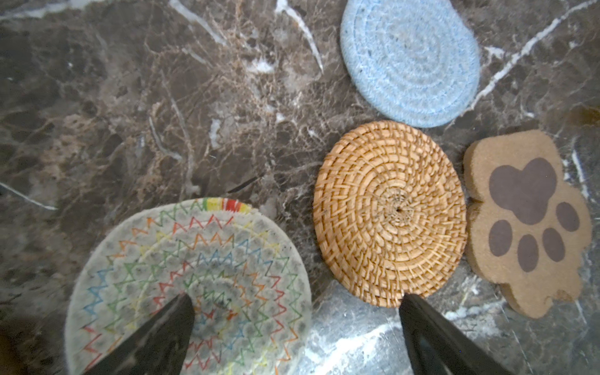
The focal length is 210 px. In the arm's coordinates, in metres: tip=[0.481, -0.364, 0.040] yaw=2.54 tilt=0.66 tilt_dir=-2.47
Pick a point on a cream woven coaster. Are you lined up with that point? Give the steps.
Cream woven coaster: pixel (188, 276)
Where the gripper would land, going straight down: (289, 298)
Gap right in the image ≈ -0.048 m
Gap up in the image ≈ 0.013 m
Image right, in the arm's axes = (cos(yaw), sin(yaw)) = (cos(2.54), sin(2.54)) = (-0.824, 0.566)
Image up, in the arm's axes = (-sin(yaw), cos(yaw)) = (-0.566, -0.824)
Move = gap right × image right + gap up × image up = -0.048 × (-0.824, 0.566) + 0.013 × (-0.566, -0.824) = (0.032, -0.038) m
Target = tip + move = (0.481, -0.364) + (0.032, -0.038) = (0.513, -0.402) m
Length of the move = √(0.032² + (-0.038)²) = 0.050 m
Lined up (within 0.02 m)? 0.050 ≥ 0.02, so no
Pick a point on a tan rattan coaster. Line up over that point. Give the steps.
Tan rattan coaster: pixel (389, 214)
Where the gripper would land, going straight down: (289, 298)
Gap right in the image ≈ 0.063 m
Gap up in the image ≈ 0.041 m
Image right, in the arm's axes = (cos(yaw), sin(yaw)) = (cos(2.54), sin(2.54)) = (-0.824, 0.566)
Image up, in the arm's axes = (-sin(yaw), cos(yaw)) = (-0.566, -0.824)
Move = gap right × image right + gap up × image up = 0.063 × (-0.824, 0.566) + 0.041 × (-0.566, -0.824) = (-0.075, 0.002) m
Target = tip + move = (0.481, -0.364) + (-0.075, 0.002) = (0.406, -0.362) m
Length of the move = √((-0.075)² + 0.002²) = 0.075 m
Lined up already (within 0.02 m)? 0.075 ≥ 0.02, so no
